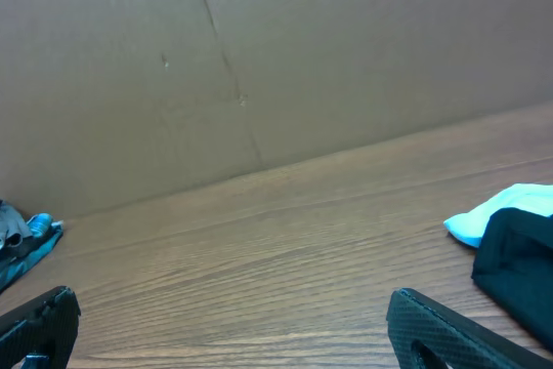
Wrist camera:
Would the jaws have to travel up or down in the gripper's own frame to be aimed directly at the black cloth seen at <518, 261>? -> down
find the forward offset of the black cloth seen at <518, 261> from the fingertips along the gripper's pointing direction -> ~14.8 centimeters
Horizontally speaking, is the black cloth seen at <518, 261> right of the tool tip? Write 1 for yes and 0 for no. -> 1
